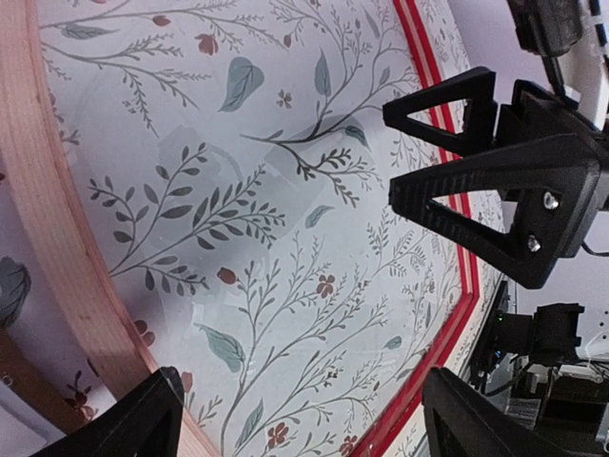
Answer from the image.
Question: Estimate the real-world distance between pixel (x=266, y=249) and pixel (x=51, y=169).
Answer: Approx. 3.9 inches.

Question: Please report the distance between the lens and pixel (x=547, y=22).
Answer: Approx. 3.6 inches.

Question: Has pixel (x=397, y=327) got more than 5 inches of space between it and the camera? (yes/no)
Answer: Yes.

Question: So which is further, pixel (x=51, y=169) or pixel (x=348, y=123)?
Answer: Pixel (x=348, y=123).

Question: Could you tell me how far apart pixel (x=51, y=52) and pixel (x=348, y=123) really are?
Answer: Approx. 6.5 inches.

